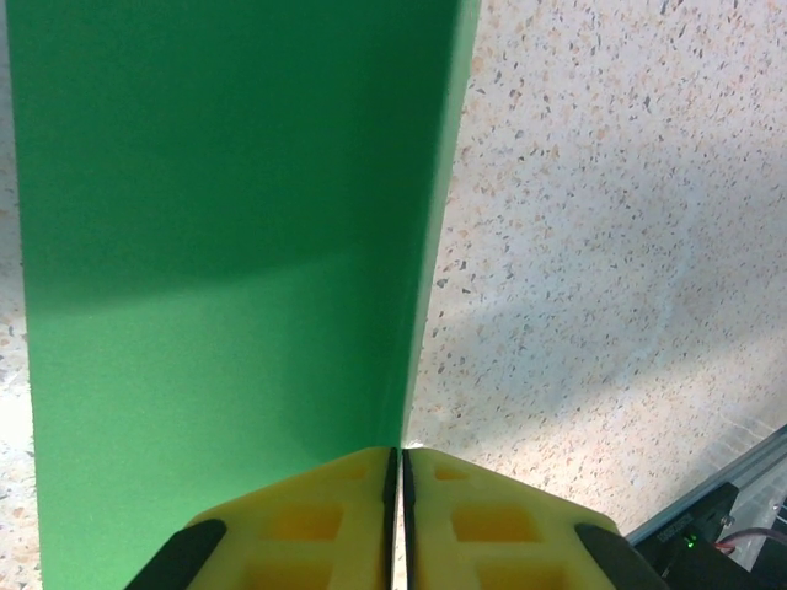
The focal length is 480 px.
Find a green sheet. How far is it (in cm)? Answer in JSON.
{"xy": [236, 162], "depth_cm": 11.1}
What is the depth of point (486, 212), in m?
0.161
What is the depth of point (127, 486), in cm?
12.6
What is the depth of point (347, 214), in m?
0.131
